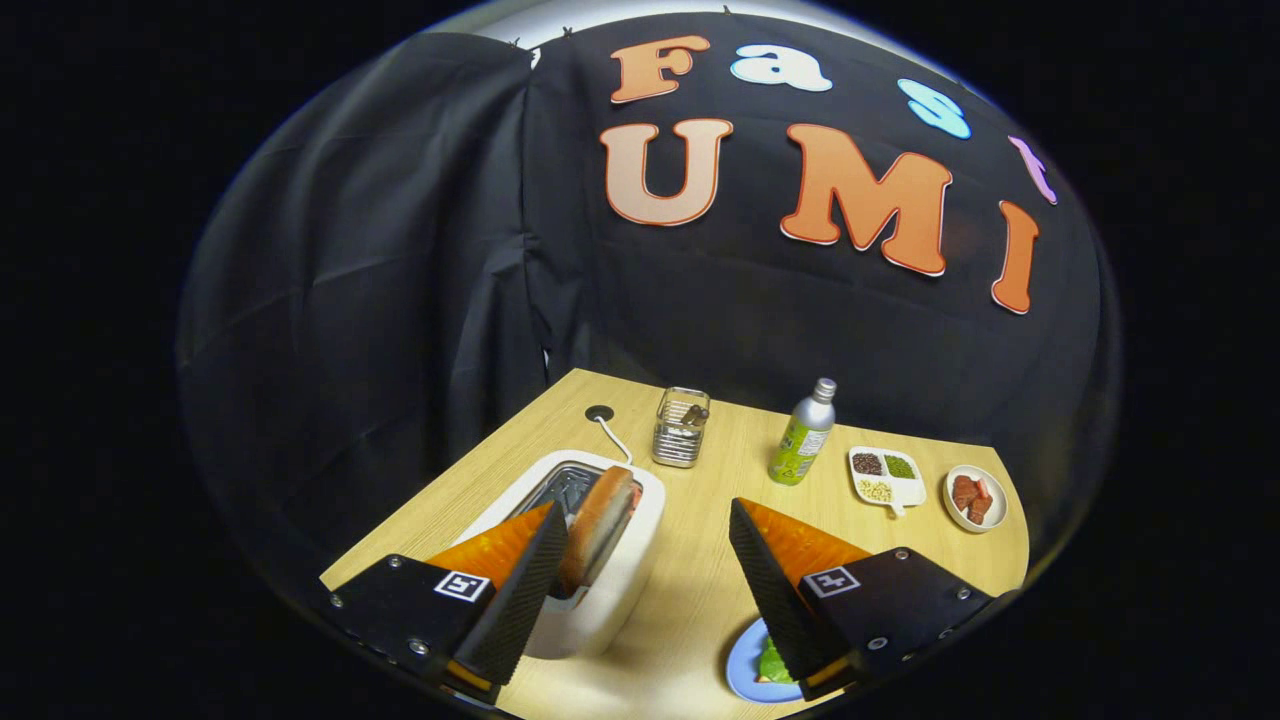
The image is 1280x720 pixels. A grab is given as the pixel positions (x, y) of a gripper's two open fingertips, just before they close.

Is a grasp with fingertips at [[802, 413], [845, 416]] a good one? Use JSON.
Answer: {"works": false, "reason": "misses"}

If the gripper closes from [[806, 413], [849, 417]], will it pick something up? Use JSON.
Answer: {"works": false, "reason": "misses"}

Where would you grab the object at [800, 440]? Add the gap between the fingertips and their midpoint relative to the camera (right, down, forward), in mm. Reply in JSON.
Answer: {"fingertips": [[800, 397], [840, 400]], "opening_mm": 66, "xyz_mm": [237, 40, 406]}

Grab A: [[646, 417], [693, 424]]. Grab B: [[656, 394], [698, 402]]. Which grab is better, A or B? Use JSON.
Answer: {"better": "A", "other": "finger_hits_object"}

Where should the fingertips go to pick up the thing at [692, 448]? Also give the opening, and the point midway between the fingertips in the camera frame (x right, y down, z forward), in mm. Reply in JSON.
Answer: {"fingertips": [[655, 413], [710, 419]], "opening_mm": 90, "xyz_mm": [55, 79, 519]}

